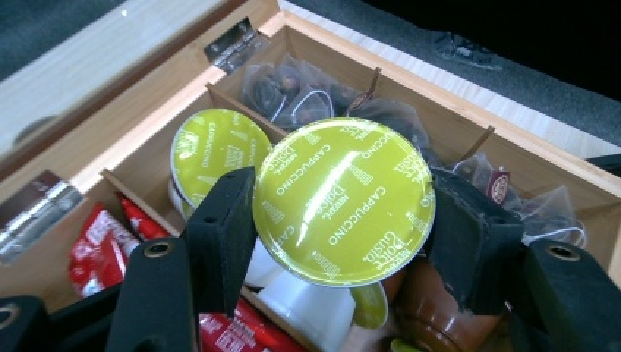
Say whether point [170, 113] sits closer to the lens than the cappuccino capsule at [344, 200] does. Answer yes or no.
no

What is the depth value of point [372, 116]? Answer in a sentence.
The camera is 18.5 cm from point [372, 116].

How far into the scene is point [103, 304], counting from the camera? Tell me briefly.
Approximately 6.4 cm.

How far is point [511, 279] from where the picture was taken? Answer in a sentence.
It's roughly 6.9 cm from the lens.

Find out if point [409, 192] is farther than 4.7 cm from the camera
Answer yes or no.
yes

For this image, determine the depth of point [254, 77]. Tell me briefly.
Approximately 18.7 cm.

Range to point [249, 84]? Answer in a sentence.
I'd estimate 18.5 cm.

